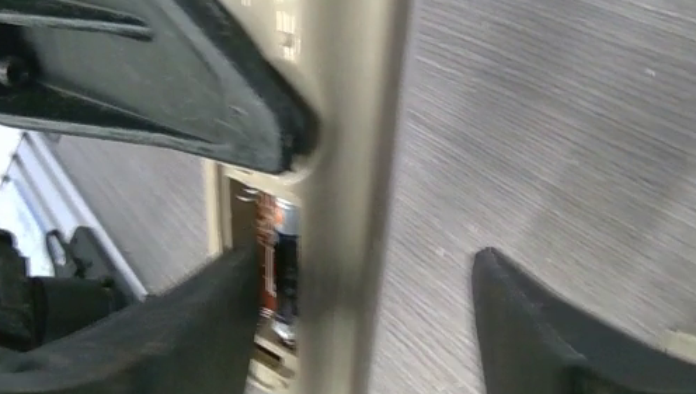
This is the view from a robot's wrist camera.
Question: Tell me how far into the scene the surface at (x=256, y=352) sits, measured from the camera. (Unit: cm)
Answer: 15.4 cm

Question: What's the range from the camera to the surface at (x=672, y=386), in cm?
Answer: 6.0 cm

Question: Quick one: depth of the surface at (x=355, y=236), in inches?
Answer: 5.1 in

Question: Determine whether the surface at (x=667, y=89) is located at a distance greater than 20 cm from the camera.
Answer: yes

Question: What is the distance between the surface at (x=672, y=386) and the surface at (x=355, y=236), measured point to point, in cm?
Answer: 7.7 cm

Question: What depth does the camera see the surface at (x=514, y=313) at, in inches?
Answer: 4.0 in

